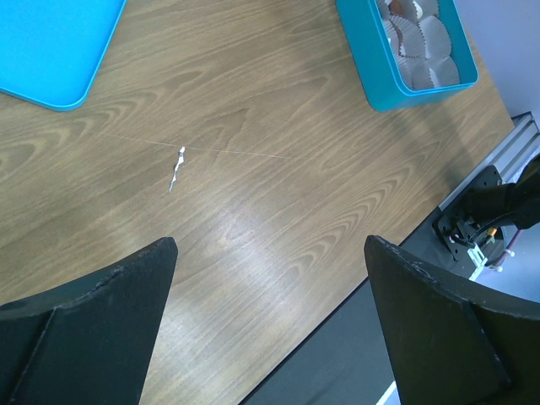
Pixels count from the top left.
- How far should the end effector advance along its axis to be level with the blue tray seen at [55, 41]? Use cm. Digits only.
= 21.9
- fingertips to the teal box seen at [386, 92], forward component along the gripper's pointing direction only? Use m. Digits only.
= 0.304
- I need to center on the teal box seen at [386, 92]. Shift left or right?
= right
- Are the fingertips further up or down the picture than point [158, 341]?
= Up
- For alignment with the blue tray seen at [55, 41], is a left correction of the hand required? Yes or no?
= Yes
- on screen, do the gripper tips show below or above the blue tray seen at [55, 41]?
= Below
